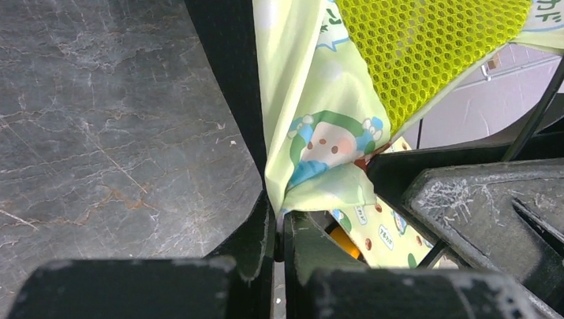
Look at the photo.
Operator: Tell me how far into the scene the spot at pixel (252,192) sits, measured from the camera.
Options: 26.5 centimetres | 42.0 centimetres
Robot: 42.0 centimetres
Operator: Which one is more distant from the lens: the spot at pixel (54,31) or the spot at pixel (419,164)?
Options: the spot at pixel (419,164) | the spot at pixel (54,31)
Robot: the spot at pixel (54,31)
Operator: Has the spot at pixel (474,102) got more than 120 centimetres of space between it and the camera?
Options: Yes | No
Robot: No
Operator: Please tell me the depth of the spot at pixel (515,202) as seen from the camera.
Options: 17.8 centimetres | 6.6 centimetres | 10.9 centimetres | 29.3 centimetres
Robot: 10.9 centimetres
Operator: What's the depth of the spot at pixel (396,232) in this frame?
Options: 116.7 centimetres | 55.7 centimetres
Robot: 55.7 centimetres
Operator: Based on this photo, what's the distance between the spot at pixel (54,31) and the spot at pixel (503,187)?
Options: 33.6 centimetres | 52.4 centimetres
Robot: 33.6 centimetres
Operator: Can you tell how far the spot at pixel (503,187) is from the camera?
Options: 20.6 centimetres | 10.7 centimetres
Robot: 10.7 centimetres
